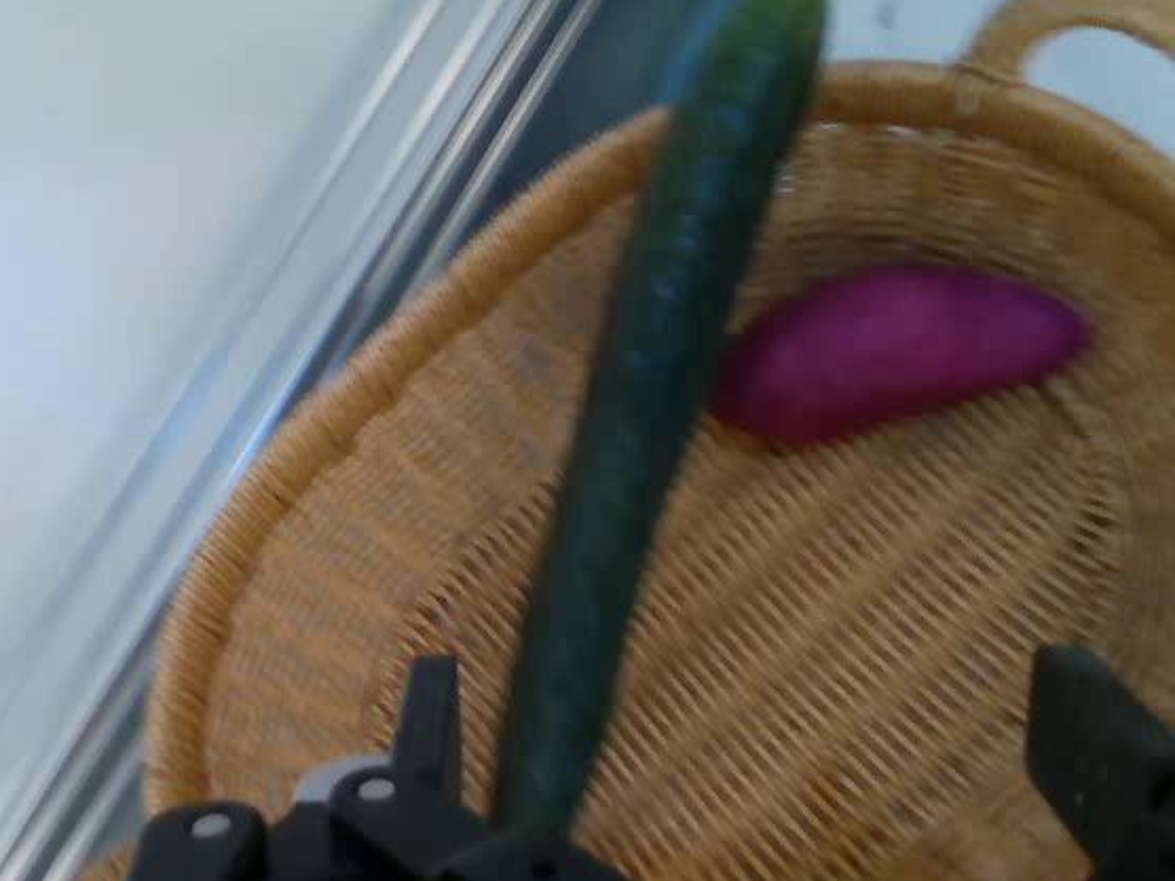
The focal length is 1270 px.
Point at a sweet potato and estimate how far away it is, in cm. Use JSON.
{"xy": [901, 351], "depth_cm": 38.9}
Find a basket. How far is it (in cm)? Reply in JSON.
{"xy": [248, 575], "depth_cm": 43.3}
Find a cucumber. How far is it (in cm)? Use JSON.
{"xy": [647, 385], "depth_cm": 38.5}
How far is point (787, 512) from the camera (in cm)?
42.7
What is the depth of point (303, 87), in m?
0.592
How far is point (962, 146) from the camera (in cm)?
39.4
